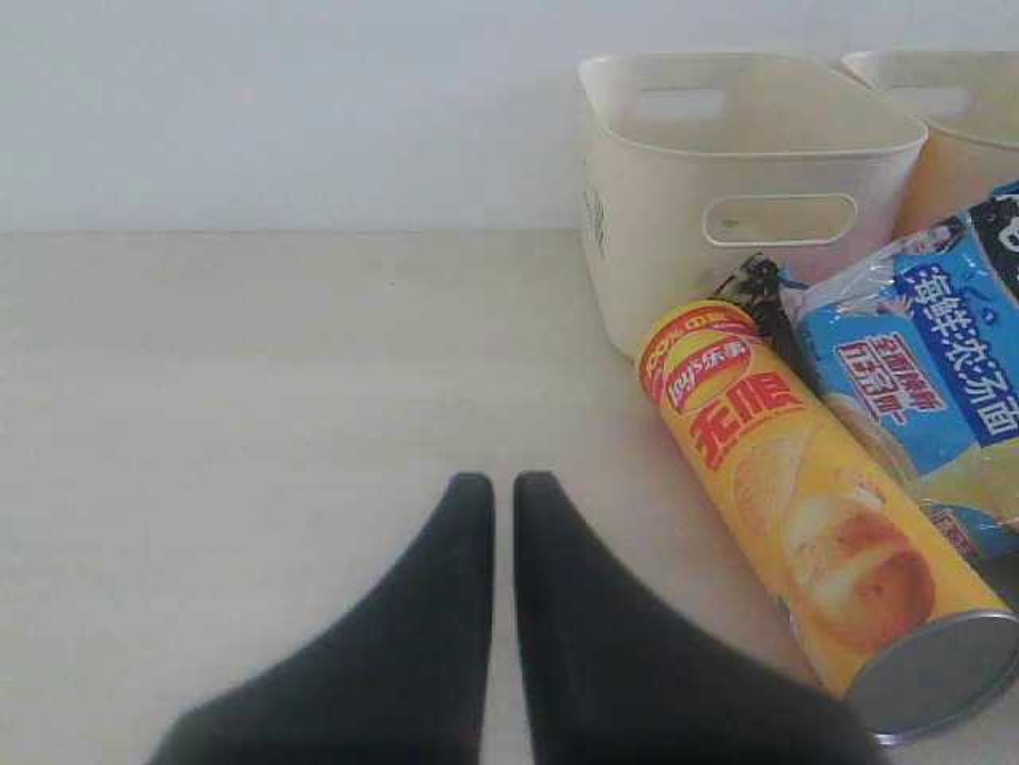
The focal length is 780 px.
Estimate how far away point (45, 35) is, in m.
0.609
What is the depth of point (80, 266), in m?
0.646
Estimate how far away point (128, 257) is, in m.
0.663
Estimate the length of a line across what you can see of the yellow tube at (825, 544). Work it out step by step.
True size ~ 22.3 cm
Edges: (645, 343), (976, 712)
Size in the image = sqrt((976 - 645)**2 + (712 - 343)**2) = 496 px
